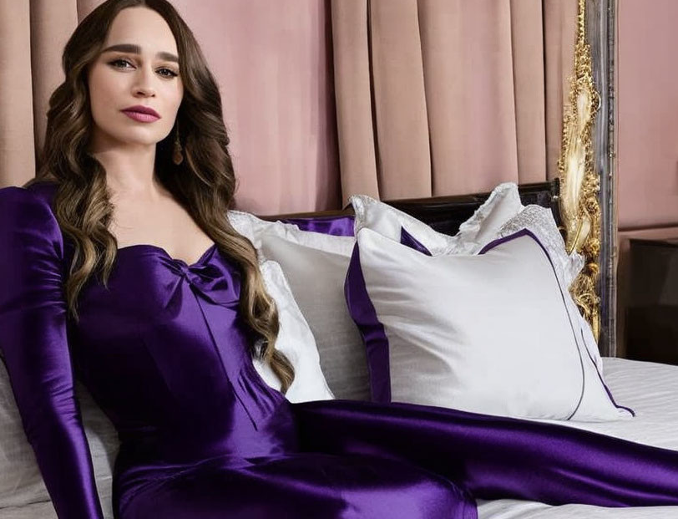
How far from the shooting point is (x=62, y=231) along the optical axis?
1.65 meters

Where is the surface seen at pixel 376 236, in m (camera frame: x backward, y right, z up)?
(-2.02, 0.07, 0.04)

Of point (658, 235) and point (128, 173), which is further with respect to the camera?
point (658, 235)

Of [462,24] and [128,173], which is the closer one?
[128,173]

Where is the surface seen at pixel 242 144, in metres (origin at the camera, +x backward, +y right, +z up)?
(-2.56, -0.23, 0.28)

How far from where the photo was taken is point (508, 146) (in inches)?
120

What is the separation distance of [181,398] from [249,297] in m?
0.25

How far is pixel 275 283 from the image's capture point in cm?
197

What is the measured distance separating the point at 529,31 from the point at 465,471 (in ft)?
5.98

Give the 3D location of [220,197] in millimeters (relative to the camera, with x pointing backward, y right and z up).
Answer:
(-1953, -219, 114)

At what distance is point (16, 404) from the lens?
1.64 m

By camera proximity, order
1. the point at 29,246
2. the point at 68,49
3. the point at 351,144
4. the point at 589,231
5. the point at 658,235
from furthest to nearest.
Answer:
the point at 658,235 > the point at 589,231 > the point at 351,144 > the point at 68,49 > the point at 29,246

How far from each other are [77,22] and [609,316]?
1934 mm

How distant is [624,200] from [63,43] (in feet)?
7.20

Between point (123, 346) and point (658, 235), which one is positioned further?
point (658, 235)

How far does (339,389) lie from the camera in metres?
2.06

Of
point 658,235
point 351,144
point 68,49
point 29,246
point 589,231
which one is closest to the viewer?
point 29,246

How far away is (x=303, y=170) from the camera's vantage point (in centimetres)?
268

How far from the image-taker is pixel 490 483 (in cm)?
158

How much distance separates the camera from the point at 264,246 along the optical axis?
215 centimetres

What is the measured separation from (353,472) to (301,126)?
55.9 inches

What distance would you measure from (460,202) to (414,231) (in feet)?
1.10

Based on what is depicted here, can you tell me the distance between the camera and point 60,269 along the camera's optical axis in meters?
1.61
